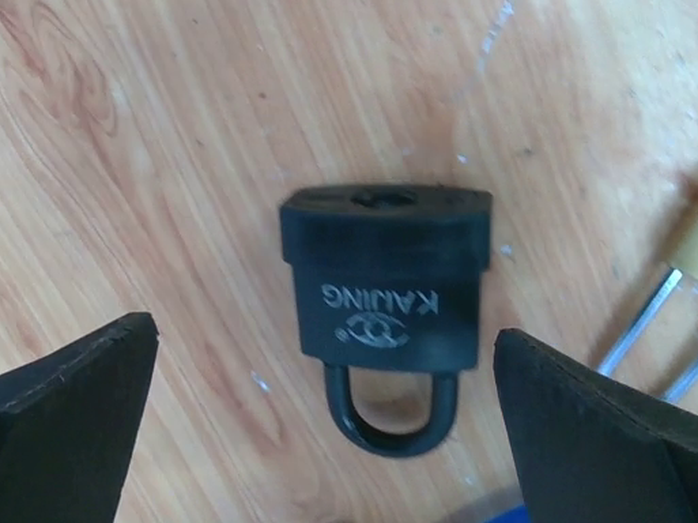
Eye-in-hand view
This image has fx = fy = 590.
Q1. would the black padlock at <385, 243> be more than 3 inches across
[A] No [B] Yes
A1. A

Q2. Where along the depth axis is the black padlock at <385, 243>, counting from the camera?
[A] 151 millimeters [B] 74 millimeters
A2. A

